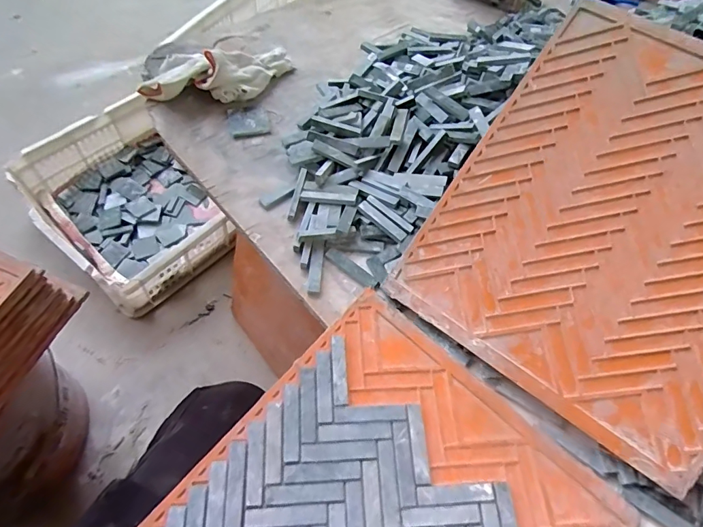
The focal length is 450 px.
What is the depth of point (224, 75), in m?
0.516
